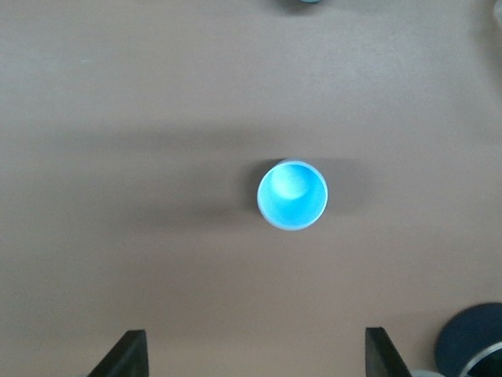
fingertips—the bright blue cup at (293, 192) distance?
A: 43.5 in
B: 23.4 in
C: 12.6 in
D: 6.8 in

C

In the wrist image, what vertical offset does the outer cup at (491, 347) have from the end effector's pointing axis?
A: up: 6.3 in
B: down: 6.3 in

B

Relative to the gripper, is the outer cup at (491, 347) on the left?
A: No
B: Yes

A

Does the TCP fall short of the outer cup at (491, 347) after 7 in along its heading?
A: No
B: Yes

B

